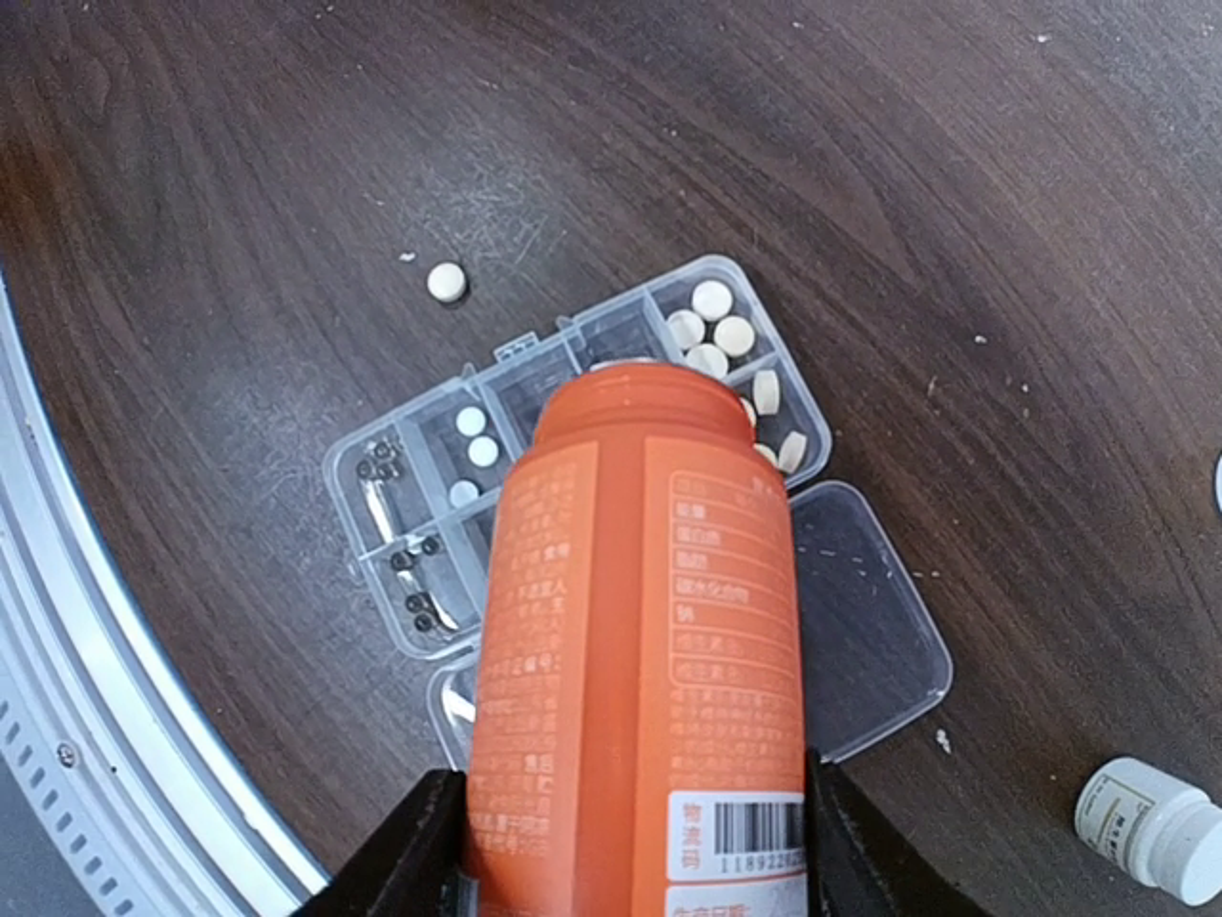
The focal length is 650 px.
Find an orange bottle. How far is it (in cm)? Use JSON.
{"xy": [634, 788], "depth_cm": 6.8}
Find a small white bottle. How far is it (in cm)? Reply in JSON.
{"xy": [1131, 791], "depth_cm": 14.0}
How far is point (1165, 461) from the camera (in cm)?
17.3
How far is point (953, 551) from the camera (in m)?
0.17
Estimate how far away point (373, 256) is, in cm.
19.0
